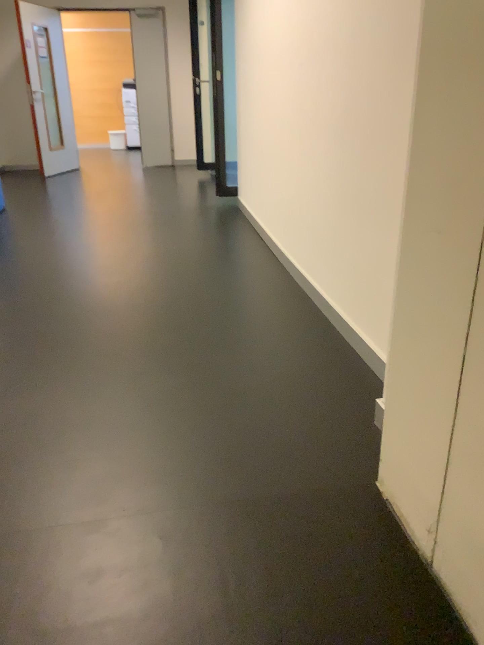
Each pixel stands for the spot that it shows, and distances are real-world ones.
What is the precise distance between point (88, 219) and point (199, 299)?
2192 mm

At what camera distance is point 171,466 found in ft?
4.87

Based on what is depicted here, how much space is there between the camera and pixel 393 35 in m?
1.56

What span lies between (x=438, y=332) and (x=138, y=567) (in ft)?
2.62

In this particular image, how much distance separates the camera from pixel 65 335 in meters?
2.32

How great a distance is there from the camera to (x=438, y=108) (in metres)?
0.96

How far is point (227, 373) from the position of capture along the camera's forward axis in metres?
1.98

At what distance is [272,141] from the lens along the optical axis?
10.8ft

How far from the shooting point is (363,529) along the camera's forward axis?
1.25m

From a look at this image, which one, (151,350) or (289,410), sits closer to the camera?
(289,410)

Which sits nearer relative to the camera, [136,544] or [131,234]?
[136,544]

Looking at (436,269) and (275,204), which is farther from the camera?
(275,204)

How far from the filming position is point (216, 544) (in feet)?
4.00

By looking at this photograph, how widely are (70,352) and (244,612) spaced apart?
1373 millimetres

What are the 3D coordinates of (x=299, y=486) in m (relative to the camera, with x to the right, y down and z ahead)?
(0.15, 0.44, 1.39)

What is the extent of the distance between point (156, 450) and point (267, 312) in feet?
3.64

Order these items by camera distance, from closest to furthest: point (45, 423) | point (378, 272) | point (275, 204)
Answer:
point (45, 423)
point (378, 272)
point (275, 204)

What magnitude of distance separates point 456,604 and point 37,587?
0.84 m

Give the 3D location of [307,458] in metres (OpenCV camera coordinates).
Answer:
(0.19, 0.40, 1.50)

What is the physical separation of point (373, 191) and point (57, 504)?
1.37m

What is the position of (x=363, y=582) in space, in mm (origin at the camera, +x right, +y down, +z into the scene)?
(253, 552, 1111)

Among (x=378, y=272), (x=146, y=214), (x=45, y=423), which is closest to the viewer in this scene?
(x=45, y=423)

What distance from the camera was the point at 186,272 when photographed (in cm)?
311
